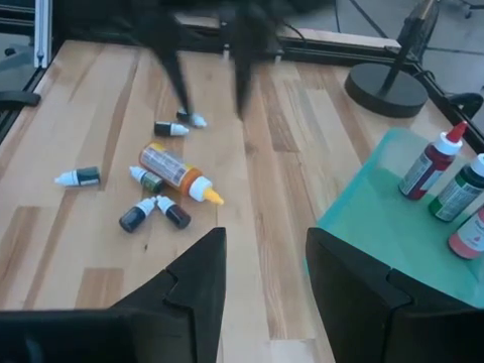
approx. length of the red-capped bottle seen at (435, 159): 11.7 cm
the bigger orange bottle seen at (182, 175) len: 11.8 cm
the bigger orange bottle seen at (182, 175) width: 3.2 cm
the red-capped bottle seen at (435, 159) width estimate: 3.4 cm
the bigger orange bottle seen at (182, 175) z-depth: 38.1 cm
